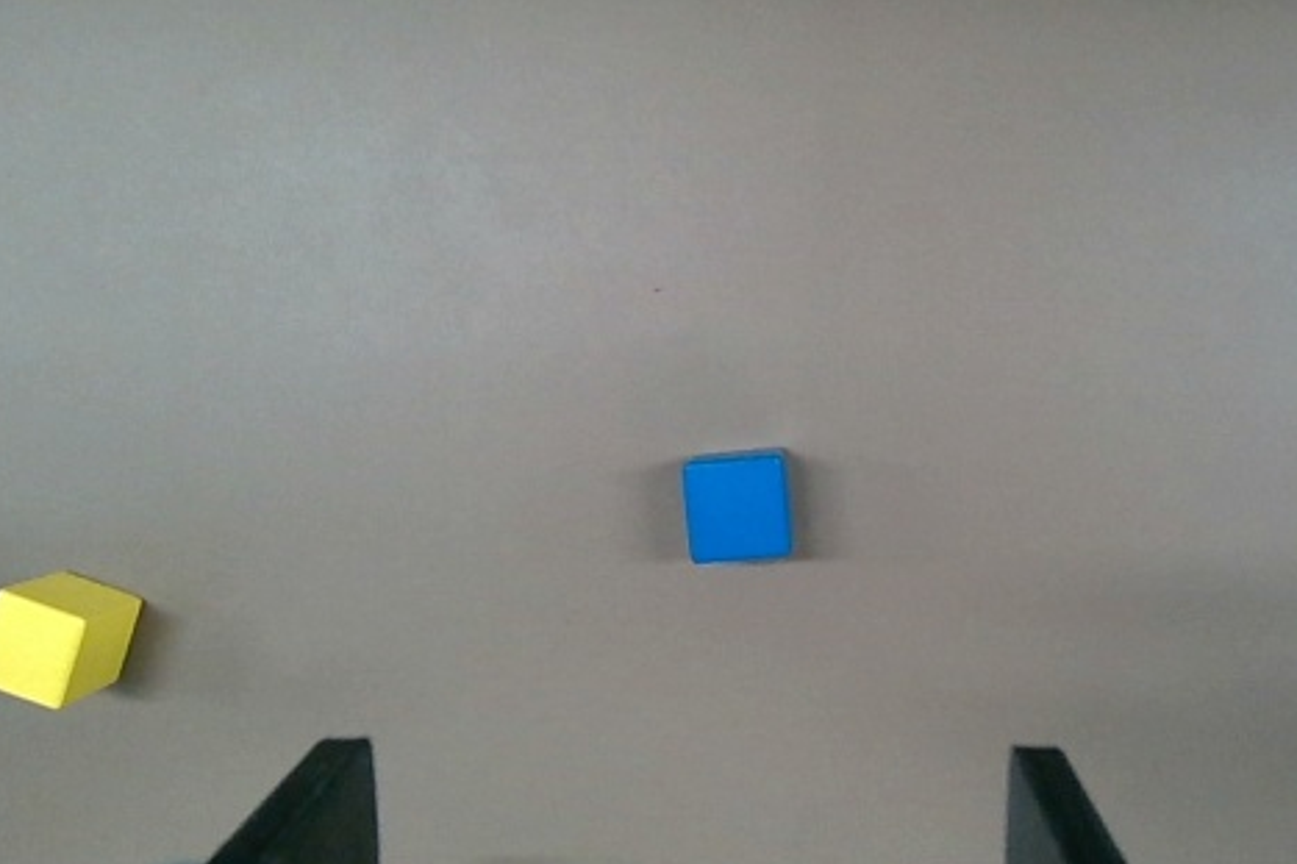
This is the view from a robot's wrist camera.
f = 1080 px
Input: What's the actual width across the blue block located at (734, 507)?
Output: roughly 5.3 centimetres
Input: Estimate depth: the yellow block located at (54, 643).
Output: roughly 54.1 centimetres
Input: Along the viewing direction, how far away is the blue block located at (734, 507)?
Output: roughly 52.5 centimetres
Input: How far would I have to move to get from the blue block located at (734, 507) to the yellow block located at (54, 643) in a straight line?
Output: roughly 35.4 centimetres
